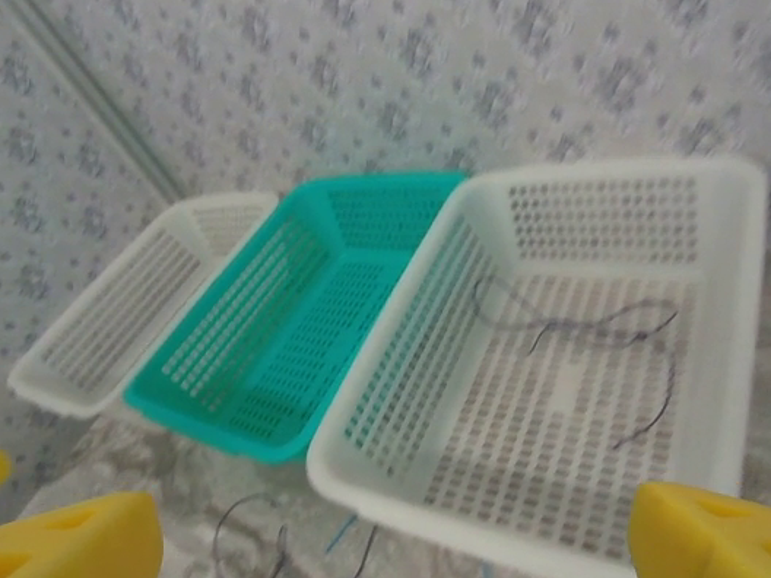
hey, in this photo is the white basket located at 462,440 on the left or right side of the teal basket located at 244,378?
right

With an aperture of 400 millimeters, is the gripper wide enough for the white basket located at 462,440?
yes

